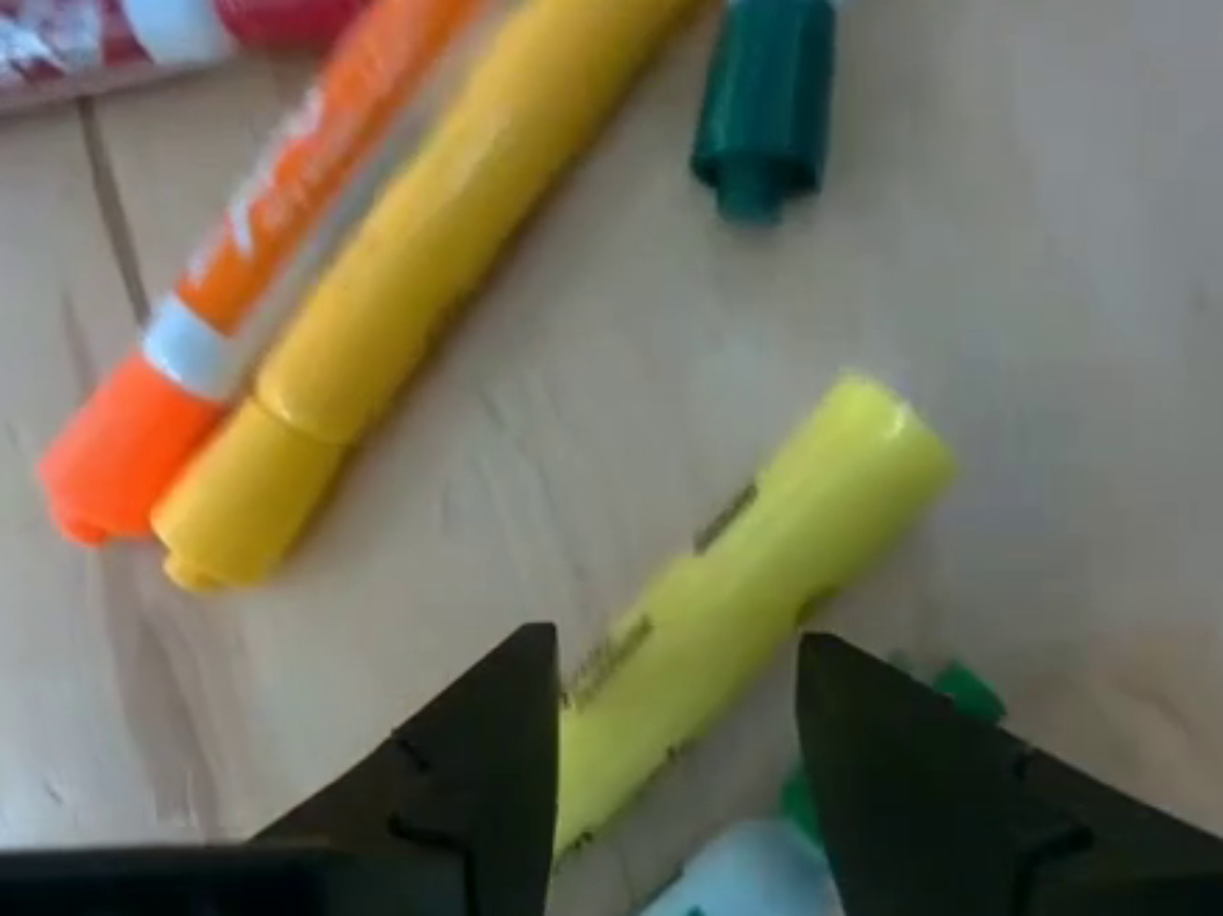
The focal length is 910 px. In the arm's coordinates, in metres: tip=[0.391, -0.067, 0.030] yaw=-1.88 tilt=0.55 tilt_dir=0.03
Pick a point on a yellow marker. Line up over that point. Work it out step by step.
Yellow marker: at (738, 593)
Where the gripper would land: (693, 668)
Error right in the image ≈ 0.006 m
Error up in the image ≈ 0.009 m
Image right, in the arm's axes = (cos(yaw), sin(yaw)) = (cos(-1.88), sin(-1.88)) = (-0.304, -0.953)
Image up, in the arm's axes = (-sin(yaw), cos(yaw)) = (0.953, -0.304)
Move = error right · image right + error up · image up = 0.006 · (-0.304, -0.953) + 0.009 · (0.953, -0.304) = (0.007, -0.008) m
Target = tip + move = (0.391, -0.067) + (0.007, -0.008) = (0.398, -0.075) m
Distance to move = √(0.007² + (-0.008)²) = 0.011 m
Lined up already (within 0.02 m)? 0.011 < 0.02, so yes
